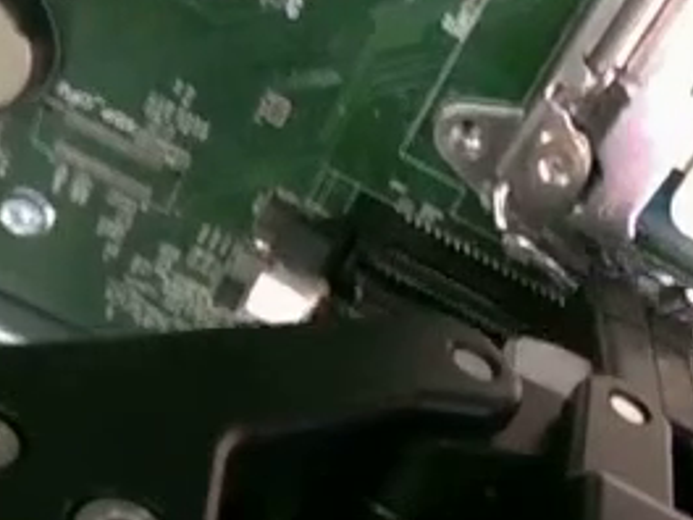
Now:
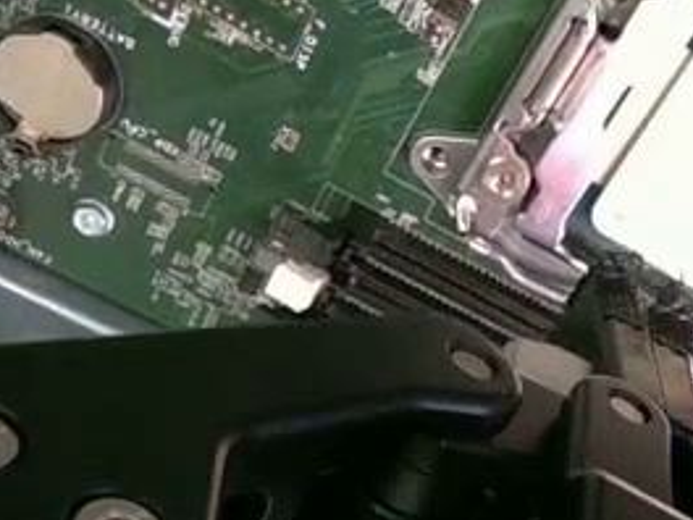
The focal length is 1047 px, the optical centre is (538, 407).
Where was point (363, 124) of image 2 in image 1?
[373, 91]
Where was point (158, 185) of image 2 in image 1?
[109, 170]
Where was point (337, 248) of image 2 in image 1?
[339, 251]
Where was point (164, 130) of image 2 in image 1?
[114, 97]
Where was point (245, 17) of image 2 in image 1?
out of view
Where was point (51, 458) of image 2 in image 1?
on the gripper
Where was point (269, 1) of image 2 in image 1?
out of view
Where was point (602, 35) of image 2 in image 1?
out of view
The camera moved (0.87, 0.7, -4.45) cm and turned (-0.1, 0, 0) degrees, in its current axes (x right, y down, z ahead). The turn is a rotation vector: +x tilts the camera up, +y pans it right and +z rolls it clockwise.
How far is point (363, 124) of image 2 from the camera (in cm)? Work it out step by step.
In image 1: (373, 91)
Lens distortion: small
With the camera's turn undone = (373, 91) rotated by (0.1, 0, 0) degrees = (373, 89)
Disparity in y = 89 - 124 = -35 px
Pixels from centre = 89 - 407 = -318 px
Depth = (focal length × move down - pixels from centre × move ahead) / disparity = (1047 × 0.7 - (-318) × (-4.45)) / (-35) = (732.9 - 1415.1) / (-35) = -682.2 / (-35) = 19.5 cm
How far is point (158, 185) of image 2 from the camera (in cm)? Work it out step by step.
In image 1: (109, 170)
Lens distortion: small
With the camera's turn undone = (109, 170) rotated by (0.1, 0, 0) degrees = (109, 168)
Disparity in x = 109 - 158 = -49 px
Pixels from centre = 109 - 538 = -429 px
Depth = (focal length × move right - pixels from centre × move ahead) / disparity = (1047 × 0.87 - (-429) × (-4.45)) / (-49) = (910.89 - 1909.05) / (-49) = -998.16 / (-49) = 20.4 cm
